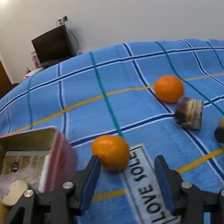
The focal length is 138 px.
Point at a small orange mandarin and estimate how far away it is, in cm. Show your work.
Position in the image: (111, 152)
Opposite edges: (92, 152), (129, 152)
Apparent size = 129 - 92 = 37 px
Actual size: about 3.7 cm
Depth = focal length * actual size / apparent size = 138 * 3.7 / 37 = 13.8 cm
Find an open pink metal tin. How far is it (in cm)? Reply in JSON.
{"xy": [18, 137], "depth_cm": 13.8}
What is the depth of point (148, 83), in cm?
24.5
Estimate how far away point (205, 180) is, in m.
0.114
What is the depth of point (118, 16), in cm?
101.0
